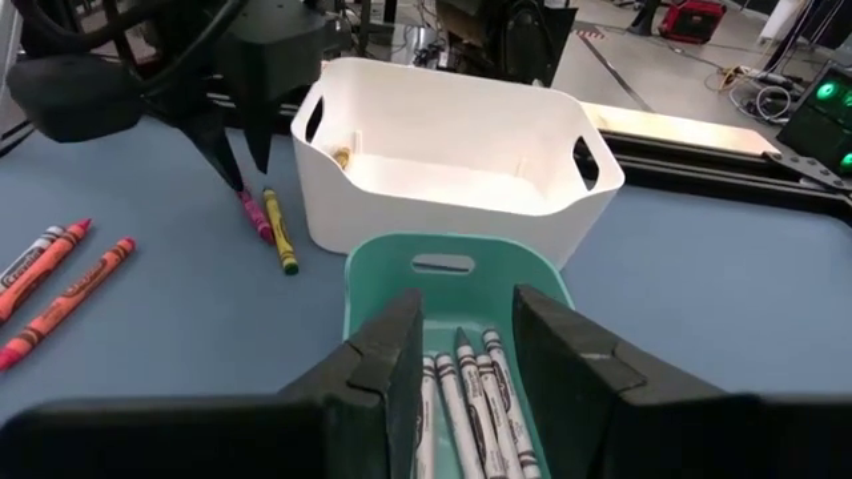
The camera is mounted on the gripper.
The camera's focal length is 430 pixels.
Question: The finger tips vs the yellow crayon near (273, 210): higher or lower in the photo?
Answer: lower

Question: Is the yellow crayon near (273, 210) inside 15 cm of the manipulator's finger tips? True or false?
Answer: false

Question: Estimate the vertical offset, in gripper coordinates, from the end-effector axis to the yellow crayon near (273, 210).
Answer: down 3.0 cm

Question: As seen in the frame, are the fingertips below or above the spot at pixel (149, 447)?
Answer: above

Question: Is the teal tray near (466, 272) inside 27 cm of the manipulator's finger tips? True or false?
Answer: true

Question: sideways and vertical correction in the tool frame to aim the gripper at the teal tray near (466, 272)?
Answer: right 1.3 cm, down 4.4 cm

